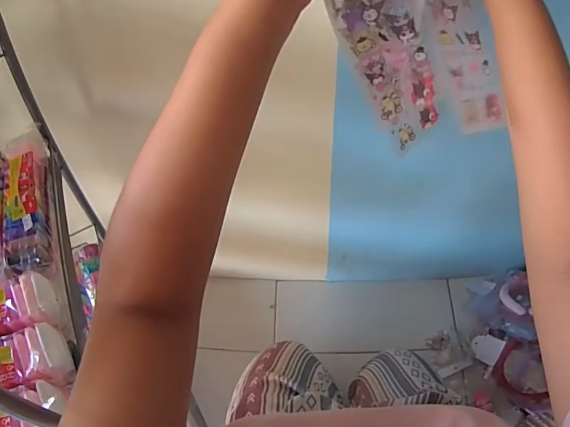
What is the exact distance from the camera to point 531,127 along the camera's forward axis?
0.905ft

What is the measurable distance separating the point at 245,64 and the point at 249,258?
74.6cm

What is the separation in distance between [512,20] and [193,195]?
0.242 meters

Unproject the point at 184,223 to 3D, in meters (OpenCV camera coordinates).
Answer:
(-0.063, 0.008, 0.275)

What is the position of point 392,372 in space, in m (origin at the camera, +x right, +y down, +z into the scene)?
(0.173, 0.281, 0.729)

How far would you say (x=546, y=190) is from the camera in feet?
0.919

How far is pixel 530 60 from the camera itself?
0.260 meters

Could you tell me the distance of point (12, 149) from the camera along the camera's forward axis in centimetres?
52.1

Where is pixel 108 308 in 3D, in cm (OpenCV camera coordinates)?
(-12.3, 6.8, 28.8)

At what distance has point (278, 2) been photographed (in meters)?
0.237

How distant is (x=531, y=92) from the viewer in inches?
10.51

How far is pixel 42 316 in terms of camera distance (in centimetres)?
40.0

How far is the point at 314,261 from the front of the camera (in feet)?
3.050

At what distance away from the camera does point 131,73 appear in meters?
0.566
